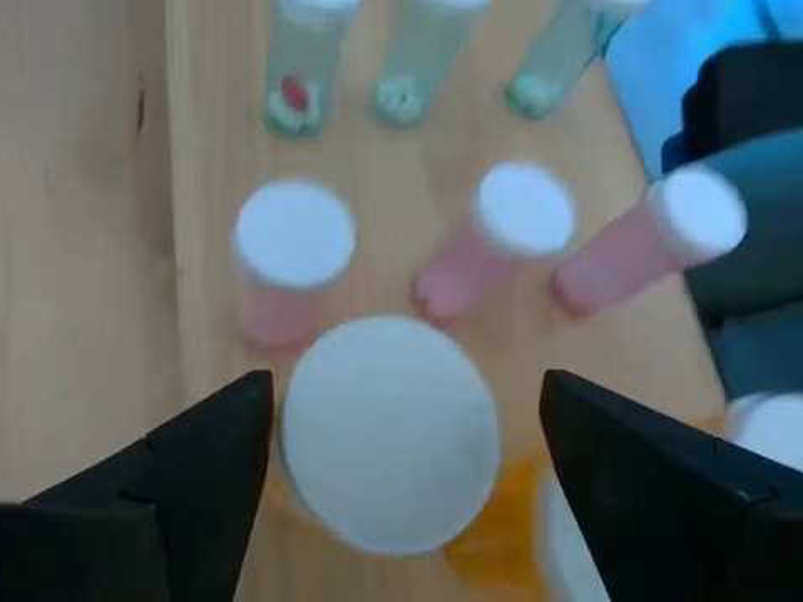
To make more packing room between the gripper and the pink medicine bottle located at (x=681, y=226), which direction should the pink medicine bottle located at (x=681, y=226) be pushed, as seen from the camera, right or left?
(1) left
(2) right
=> 2
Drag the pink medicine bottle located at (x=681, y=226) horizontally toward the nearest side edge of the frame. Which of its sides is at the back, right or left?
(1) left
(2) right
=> 1
